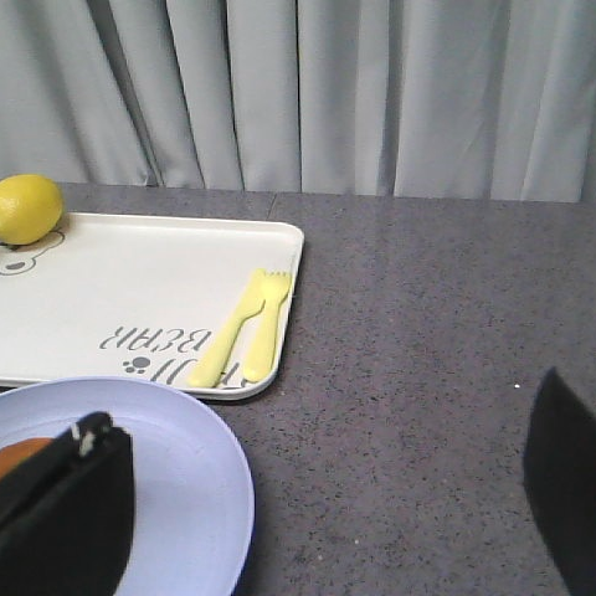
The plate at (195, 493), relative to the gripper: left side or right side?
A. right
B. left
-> B. left
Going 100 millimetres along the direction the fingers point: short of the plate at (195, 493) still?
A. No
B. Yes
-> B. Yes
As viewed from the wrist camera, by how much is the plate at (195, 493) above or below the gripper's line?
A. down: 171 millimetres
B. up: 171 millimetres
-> A. down: 171 millimetres
